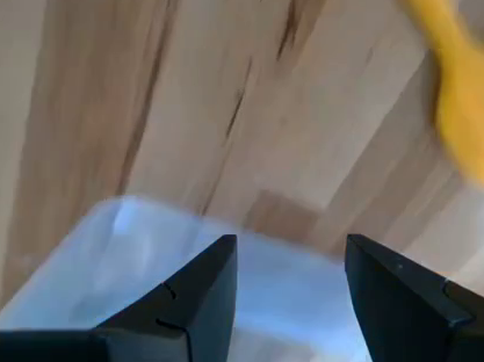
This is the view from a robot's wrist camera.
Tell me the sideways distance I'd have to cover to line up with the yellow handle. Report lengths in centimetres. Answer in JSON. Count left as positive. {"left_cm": -5.1}
